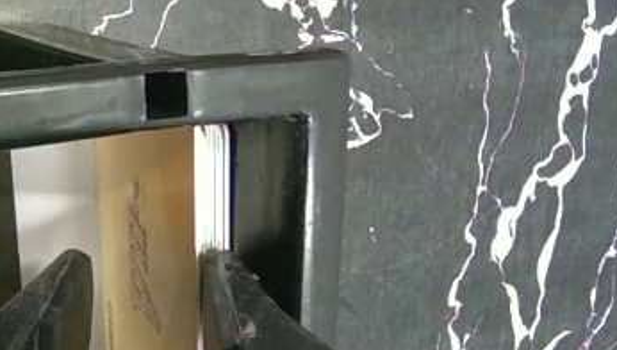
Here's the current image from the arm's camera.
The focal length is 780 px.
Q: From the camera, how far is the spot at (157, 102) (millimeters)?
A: 103 mm
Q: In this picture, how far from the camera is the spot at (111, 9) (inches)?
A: 7.2 in
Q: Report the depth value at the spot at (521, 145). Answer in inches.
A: 11.3 in
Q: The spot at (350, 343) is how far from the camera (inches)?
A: 10.3 in
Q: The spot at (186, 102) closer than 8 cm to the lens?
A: no
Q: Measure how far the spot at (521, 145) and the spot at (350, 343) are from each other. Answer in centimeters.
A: 9.3 cm
